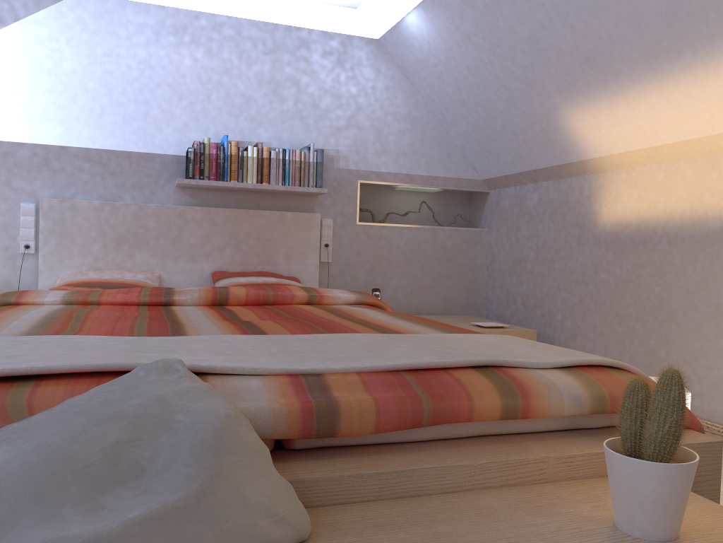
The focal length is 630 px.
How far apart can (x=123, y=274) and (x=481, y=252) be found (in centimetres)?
247

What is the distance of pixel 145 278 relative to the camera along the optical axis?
3.68 m

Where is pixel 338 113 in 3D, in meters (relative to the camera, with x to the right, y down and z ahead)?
(-0.15, -1.06, 4.20)

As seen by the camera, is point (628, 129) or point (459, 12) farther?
point (459, 12)

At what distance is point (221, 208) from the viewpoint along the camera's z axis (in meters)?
3.87

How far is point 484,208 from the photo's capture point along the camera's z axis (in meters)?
4.68

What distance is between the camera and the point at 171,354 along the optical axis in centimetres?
134

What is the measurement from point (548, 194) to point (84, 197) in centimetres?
283

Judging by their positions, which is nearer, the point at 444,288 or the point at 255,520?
the point at 255,520

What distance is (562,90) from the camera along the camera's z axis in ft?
10.7

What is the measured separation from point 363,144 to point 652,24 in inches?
81.7

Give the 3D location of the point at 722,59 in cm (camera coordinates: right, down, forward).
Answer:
(141, -83, 244)

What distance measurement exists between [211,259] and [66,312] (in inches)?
65.1

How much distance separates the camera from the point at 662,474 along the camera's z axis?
965 mm

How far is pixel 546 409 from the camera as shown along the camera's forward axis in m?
1.33

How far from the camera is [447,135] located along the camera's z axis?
4479 millimetres

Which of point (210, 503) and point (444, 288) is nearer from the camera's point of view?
point (210, 503)

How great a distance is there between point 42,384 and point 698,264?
2752 mm

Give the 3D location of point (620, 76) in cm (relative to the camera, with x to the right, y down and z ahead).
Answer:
(119, -90, 289)

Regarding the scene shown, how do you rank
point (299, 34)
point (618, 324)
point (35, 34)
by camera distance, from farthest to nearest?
point (299, 34) > point (35, 34) > point (618, 324)

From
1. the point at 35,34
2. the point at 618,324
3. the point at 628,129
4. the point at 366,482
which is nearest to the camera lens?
the point at 366,482

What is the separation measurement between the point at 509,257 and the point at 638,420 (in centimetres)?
338

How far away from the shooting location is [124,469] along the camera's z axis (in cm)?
84
